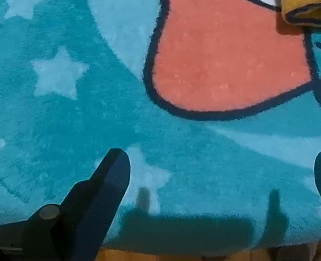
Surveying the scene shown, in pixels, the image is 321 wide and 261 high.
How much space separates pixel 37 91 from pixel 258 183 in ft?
0.655

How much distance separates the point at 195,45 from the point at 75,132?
0.405 feet

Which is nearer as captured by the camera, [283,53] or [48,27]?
[283,53]

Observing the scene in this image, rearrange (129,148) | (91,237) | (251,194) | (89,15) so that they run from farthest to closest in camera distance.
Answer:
(89,15)
(129,148)
(251,194)
(91,237)

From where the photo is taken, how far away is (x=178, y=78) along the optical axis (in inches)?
8.86

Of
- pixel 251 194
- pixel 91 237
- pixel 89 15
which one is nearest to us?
pixel 91 237

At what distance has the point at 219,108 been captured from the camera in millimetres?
213

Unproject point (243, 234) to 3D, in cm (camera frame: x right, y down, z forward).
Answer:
(5.5, 7.6, 19.0)

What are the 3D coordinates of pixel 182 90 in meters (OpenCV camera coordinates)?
(0.017, -0.031, 0.222)

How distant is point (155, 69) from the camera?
0.231m

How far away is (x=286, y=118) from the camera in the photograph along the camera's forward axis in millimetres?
202

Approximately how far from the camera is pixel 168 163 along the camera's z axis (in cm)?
20.8

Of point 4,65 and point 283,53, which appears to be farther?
point 4,65

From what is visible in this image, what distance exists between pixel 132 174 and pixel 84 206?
12.1cm

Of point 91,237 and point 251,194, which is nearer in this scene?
point 91,237

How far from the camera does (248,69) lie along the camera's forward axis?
21.8cm

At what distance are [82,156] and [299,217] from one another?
166 mm

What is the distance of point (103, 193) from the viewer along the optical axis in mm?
100

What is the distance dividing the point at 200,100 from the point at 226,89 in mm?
23

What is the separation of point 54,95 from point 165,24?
0.385 ft

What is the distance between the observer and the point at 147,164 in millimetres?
210

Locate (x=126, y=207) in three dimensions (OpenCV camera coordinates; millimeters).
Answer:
(-26, 56, 204)

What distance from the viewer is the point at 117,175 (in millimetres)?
115
